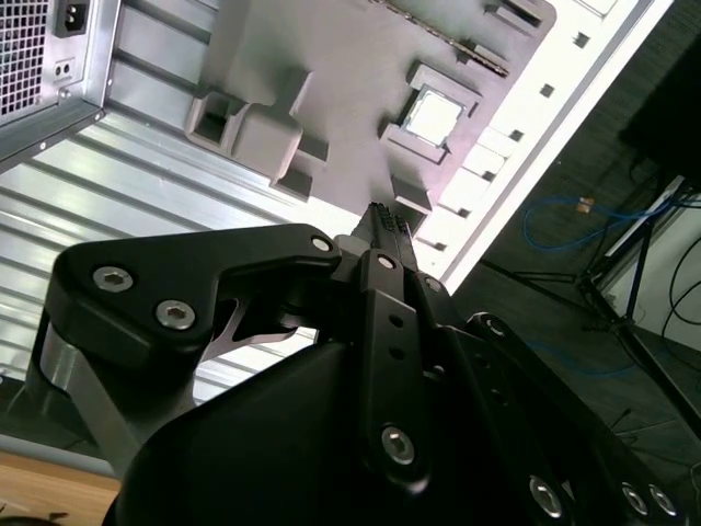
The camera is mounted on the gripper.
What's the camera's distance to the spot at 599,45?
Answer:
32.2 centimetres
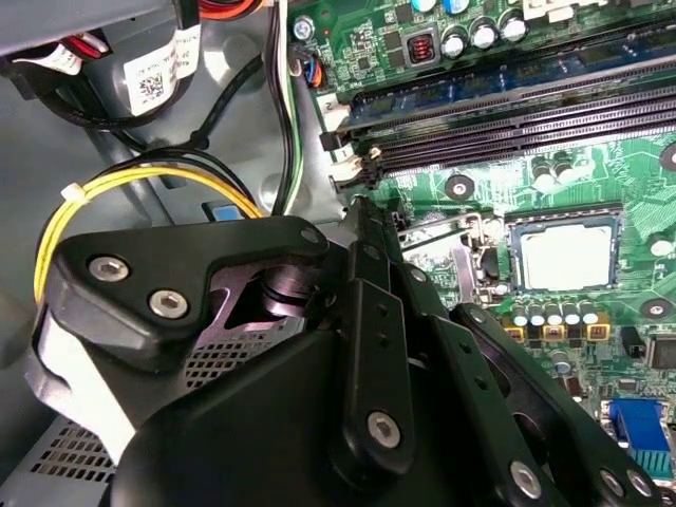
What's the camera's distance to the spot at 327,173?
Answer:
19.3 centimetres
